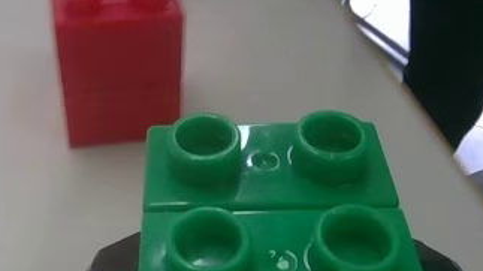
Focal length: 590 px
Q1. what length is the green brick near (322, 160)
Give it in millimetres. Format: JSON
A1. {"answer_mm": 34}

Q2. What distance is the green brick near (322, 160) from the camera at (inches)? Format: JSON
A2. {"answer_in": 3.1}

